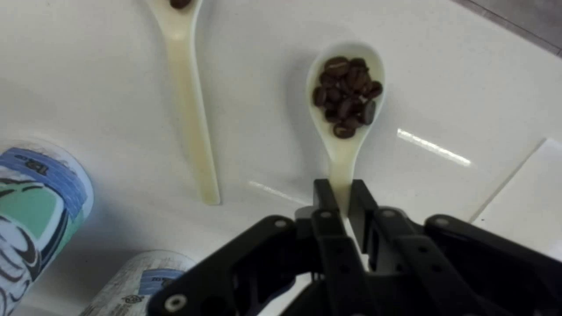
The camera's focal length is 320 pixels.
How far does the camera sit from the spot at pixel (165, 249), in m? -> 0.20
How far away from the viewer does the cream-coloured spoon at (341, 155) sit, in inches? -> 7
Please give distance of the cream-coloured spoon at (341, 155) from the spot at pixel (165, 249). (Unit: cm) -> 13
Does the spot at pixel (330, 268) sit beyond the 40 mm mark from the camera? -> yep
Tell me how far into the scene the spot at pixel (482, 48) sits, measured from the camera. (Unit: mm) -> 154
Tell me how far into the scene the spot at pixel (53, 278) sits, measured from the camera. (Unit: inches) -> 8
